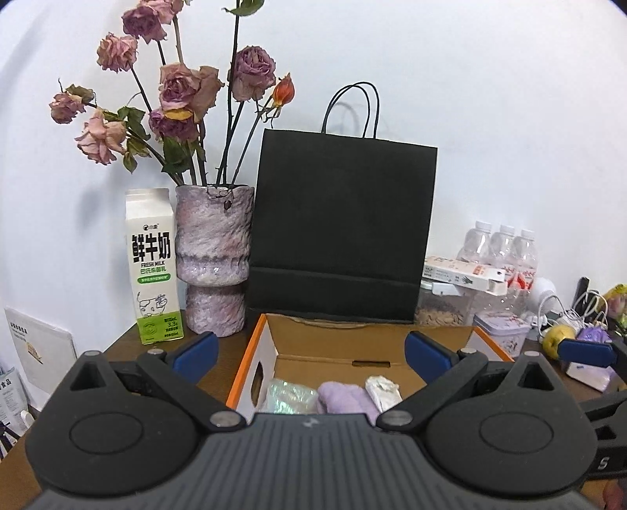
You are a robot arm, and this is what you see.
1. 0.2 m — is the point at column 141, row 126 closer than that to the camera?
Nope.
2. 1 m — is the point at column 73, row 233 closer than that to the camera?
Yep.
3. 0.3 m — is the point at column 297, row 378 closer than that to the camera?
Nope.
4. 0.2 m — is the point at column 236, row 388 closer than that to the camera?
Nope.
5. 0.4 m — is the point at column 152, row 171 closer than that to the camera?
Nope.
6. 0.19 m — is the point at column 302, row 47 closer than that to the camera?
Nope.
